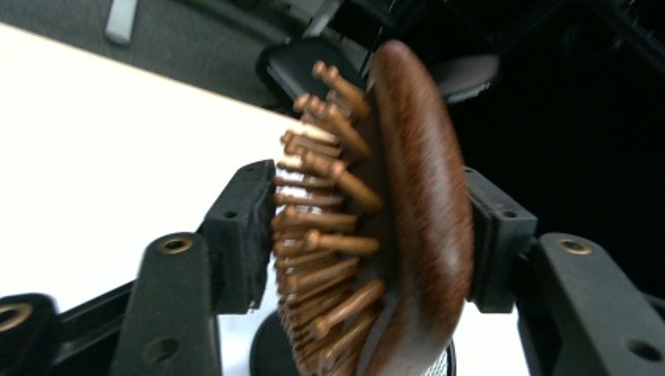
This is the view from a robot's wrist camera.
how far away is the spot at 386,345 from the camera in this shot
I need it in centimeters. It's roughly 7.0 cm from the lens.
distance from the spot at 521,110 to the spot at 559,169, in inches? Around 9.6 in.
